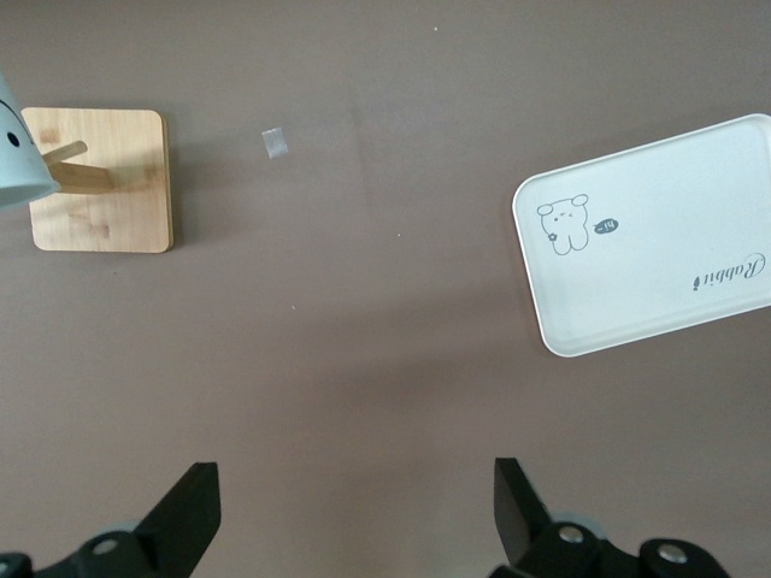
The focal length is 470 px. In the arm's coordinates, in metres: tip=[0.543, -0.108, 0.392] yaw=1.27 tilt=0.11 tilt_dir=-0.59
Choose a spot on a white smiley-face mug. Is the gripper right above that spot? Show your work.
White smiley-face mug: at (25, 177)
Going straight down, the gripper lands at: (391, 281)
Gap right in the picture ≈ -0.223 m
Gap up in the picture ≈ 0.114 m
Picture right, in the arm's axes = (cos(yaw), sin(yaw)) = (cos(1.27), sin(1.27)) = (0.296, 0.955)
Picture up, in the arm's axes = (-sin(yaw), cos(yaw)) = (-0.955, 0.296)
Move = gap right · picture right + gap up · picture up = -0.223 · (0.296, 0.955) + 0.114 · (-0.955, 0.296) = (-0.175, -0.179) m
Goal = tip + move = (0.543, -0.108) + (-0.175, -0.179) = (0.368, -0.287) m
Distance to move = √((-0.175)² + (-0.179)²) = 0.250 m
Lined up (within 0.02 m)? 0.250 ≥ 0.02, so no
